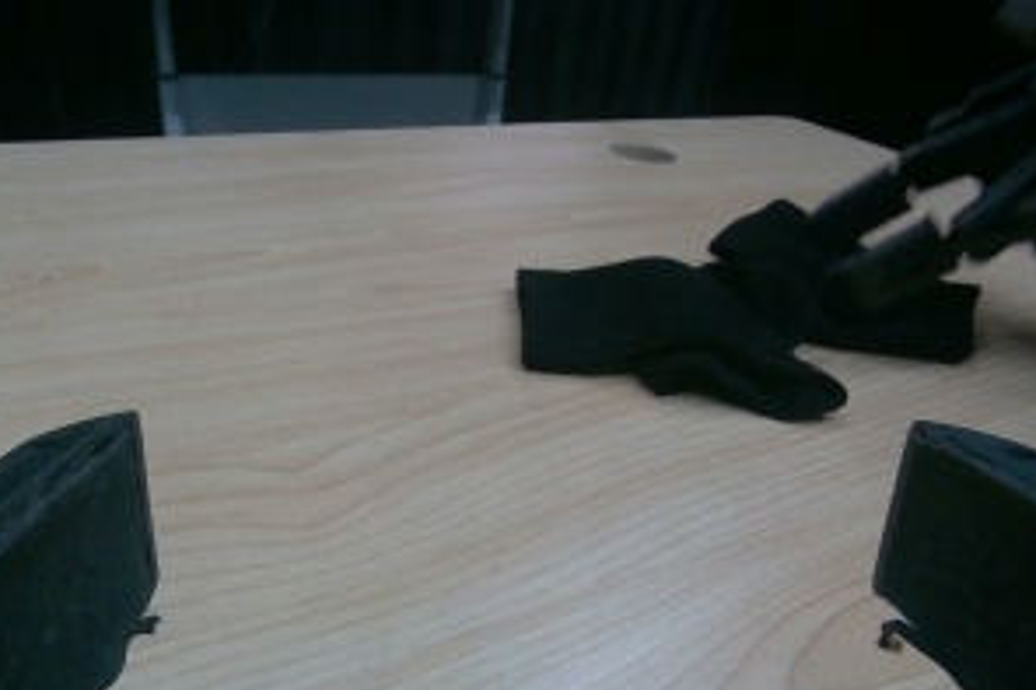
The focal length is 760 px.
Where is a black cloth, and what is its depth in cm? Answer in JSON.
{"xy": [659, 320], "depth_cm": 28.6}
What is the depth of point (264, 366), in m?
0.273
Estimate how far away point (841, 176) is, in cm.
57.0
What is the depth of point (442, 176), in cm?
47.6
